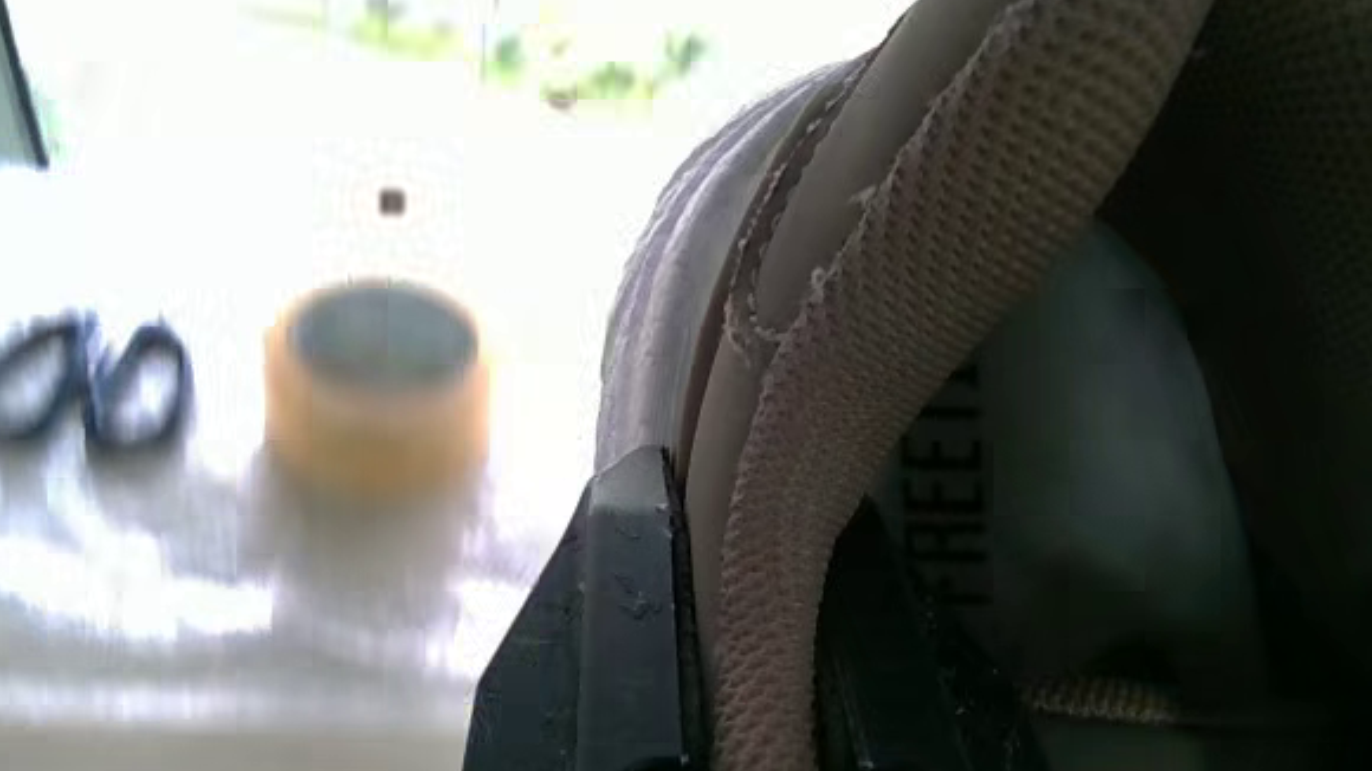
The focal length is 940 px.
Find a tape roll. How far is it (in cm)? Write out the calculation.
Location: (374, 367)
Opposite edges: (266, 390), (488, 390)
Span in the image = 488 - 266 = 222 px
Real span ≈ 9.2 cm
Distance = focal length × real span / span in the image = 940 × 9.2 / 222 = 39.0 cm
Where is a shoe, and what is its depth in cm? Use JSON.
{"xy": [1018, 282], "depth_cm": 6.2}
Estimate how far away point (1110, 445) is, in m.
0.106
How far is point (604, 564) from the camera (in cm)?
6.9
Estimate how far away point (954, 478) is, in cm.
10.1
